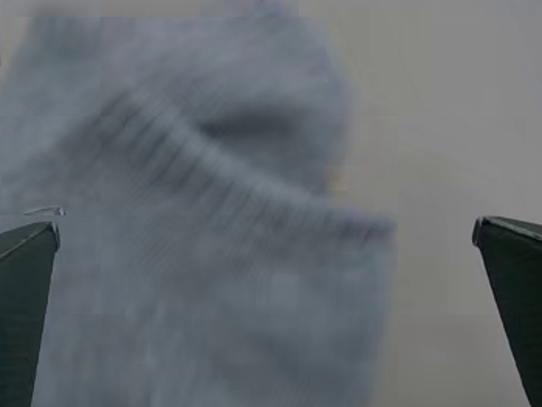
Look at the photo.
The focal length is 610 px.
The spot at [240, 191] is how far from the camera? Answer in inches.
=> 4.9 inches
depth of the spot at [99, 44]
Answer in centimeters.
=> 15.3 centimeters
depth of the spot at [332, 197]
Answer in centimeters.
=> 12.7 centimeters
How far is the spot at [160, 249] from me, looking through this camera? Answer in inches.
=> 4.9 inches
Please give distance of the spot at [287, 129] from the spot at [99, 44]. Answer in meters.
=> 0.057 meters
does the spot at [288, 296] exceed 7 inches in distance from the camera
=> no
